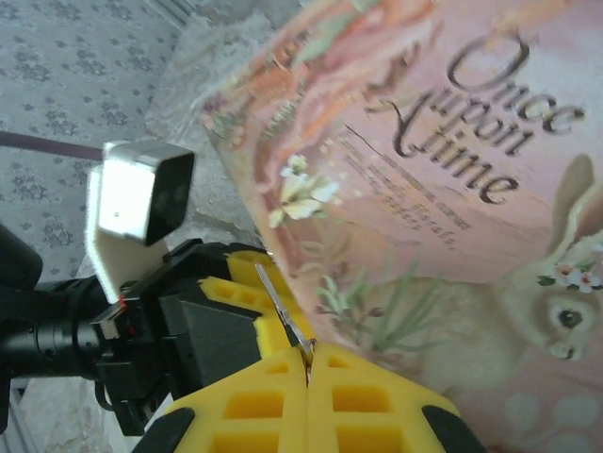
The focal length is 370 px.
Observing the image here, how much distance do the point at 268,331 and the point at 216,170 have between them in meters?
0.292

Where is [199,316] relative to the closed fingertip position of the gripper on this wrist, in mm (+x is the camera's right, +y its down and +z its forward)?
(-46, 3, 65)

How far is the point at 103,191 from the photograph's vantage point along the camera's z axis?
6.11 inches

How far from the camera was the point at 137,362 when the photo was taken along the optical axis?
0.160 meters

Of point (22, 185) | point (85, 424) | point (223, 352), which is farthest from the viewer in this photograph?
point (22, 185)

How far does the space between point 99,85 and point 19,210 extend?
240mm

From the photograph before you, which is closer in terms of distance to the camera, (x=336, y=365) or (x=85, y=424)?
(x=336, y=365)

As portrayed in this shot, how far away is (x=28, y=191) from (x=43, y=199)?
23 mm

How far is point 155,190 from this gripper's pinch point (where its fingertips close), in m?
0.098

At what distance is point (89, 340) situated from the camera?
0.593 ft

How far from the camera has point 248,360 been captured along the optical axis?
15.5 centimetres

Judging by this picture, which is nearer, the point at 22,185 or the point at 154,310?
the point at 154,310

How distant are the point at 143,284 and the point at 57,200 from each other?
0.523 metres

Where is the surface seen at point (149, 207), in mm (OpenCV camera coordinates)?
(-63, -8, 150)

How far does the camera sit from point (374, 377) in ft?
0.244

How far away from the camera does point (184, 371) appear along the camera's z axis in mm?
174

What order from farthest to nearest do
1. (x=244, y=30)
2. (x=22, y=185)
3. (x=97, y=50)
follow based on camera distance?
1. (x=97, y=50)
2. (x=22, y=185)
3. (x=244, y=30)

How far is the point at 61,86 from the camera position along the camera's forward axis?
57.8 cm

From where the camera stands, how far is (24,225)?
0.552 m

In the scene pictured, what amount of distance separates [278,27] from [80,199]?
1.392 ft

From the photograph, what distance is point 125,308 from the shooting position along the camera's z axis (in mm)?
163

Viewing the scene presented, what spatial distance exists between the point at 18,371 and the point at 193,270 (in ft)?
0.318

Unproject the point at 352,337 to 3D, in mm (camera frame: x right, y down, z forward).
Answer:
(17, 39, 129)

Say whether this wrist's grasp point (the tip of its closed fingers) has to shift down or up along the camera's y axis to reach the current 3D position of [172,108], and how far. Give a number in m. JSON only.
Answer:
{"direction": "up", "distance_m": 0.213}

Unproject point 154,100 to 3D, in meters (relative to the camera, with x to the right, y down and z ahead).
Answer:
(-0.252, -0.212, 0.617)

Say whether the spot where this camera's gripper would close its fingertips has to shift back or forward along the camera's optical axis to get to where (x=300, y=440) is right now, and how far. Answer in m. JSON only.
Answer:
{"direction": "back", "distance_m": 0.037}

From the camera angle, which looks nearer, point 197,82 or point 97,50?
point 197,82
